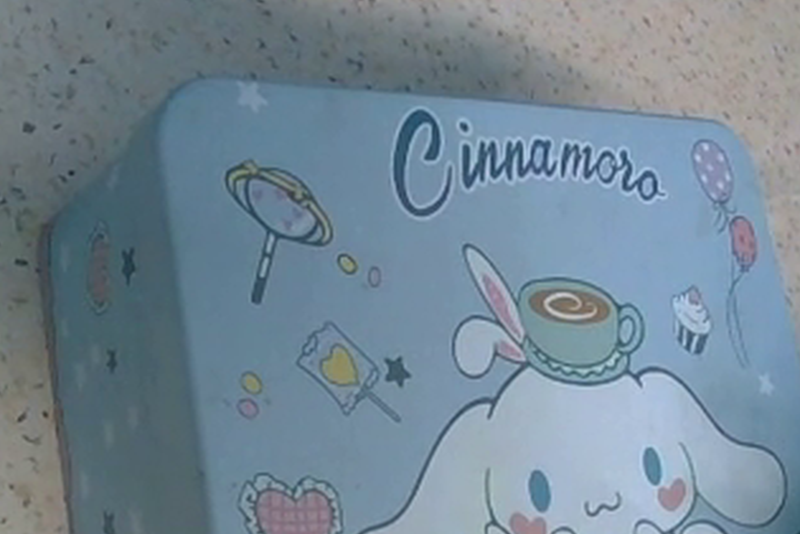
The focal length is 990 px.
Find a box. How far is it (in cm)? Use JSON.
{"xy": [443, 461], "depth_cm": 18.4}
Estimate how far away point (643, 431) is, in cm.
21.5
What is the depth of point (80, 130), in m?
0.243
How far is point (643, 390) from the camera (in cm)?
21.8
